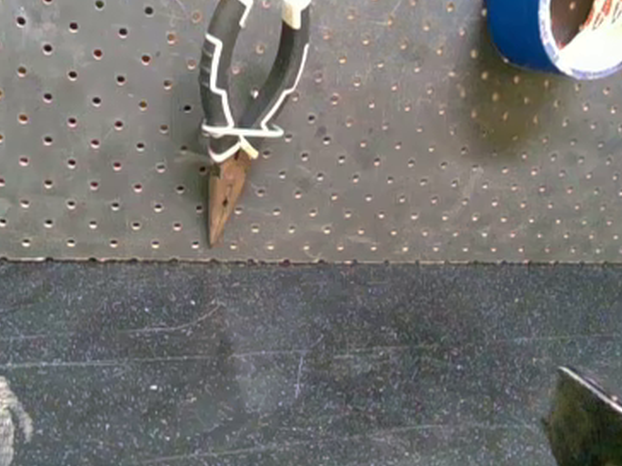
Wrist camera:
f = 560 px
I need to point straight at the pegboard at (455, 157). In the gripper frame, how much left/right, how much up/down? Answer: The gripper should go 11.3 cm right and 7.2 cm down.
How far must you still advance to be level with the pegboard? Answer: The pegboard is 29.7 cm ahead.
